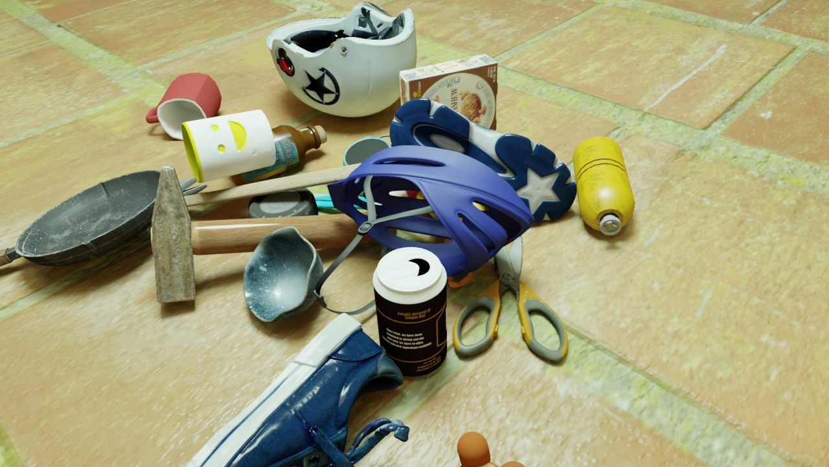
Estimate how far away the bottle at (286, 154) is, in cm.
92.0
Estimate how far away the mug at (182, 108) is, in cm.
103.3
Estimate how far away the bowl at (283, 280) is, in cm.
69.3
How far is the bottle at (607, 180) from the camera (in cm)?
80.5
